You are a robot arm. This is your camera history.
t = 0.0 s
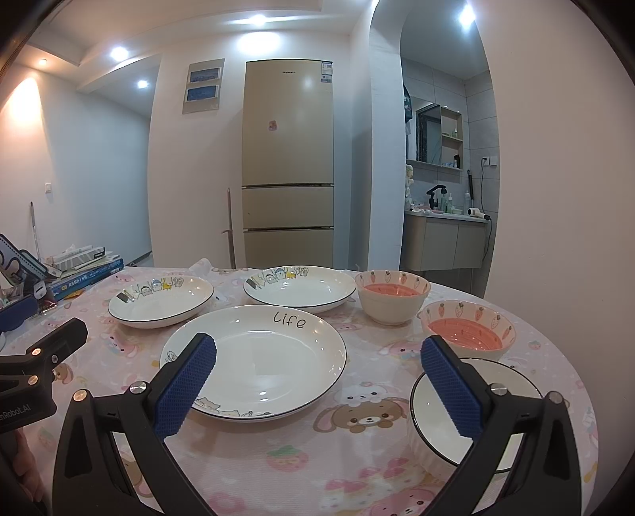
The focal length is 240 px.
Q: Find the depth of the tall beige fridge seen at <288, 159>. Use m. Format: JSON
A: {"answer_m": 1.26}
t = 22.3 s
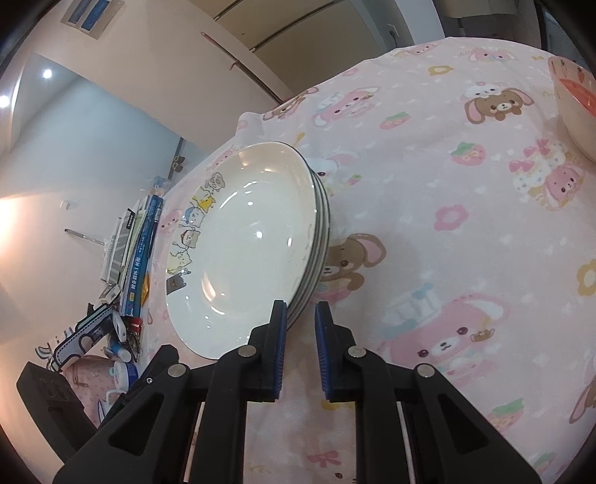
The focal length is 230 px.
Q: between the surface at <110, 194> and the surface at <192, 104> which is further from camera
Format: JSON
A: {"answer": "surface at <110, 194>"}
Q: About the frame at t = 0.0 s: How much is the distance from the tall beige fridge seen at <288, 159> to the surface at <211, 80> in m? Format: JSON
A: {"answer_m": 1.16}
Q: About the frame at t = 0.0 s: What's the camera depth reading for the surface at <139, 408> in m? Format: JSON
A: {"answer_m": 0.05}
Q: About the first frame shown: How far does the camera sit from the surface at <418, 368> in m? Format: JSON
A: {"answer_m": 0.25}
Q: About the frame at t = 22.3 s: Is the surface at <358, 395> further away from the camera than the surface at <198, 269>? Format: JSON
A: {"answer": false}
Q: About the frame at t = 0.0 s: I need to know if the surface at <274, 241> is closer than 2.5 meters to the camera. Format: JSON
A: {"answer": true}
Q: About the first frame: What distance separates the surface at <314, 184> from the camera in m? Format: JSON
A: {"answer_m": 1.33}
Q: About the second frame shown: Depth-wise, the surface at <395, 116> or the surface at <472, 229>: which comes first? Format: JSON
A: {"answer": "surface at <472, 229>"}
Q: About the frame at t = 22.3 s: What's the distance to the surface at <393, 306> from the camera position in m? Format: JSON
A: {"answer_m": 0.14}
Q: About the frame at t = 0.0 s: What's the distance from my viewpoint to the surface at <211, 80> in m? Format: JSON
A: {"answer_m": 1.42}
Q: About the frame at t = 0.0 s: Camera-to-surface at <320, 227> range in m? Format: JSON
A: {"answer_m": 1.40}
